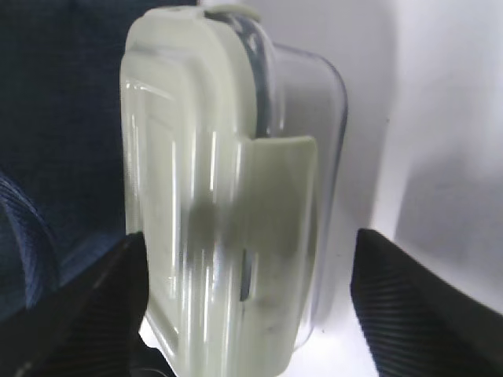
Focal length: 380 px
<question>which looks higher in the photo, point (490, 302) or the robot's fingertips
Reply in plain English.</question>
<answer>In the photo, the robot's fingertips appear higher than point (490, 302).</answer>
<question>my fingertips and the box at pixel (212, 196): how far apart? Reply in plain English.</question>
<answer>Straight-line range from the fingertips to the box at pixel (212, 196): 0.9 inches.</answer>
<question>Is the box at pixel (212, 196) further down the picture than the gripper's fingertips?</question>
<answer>No.</answer>
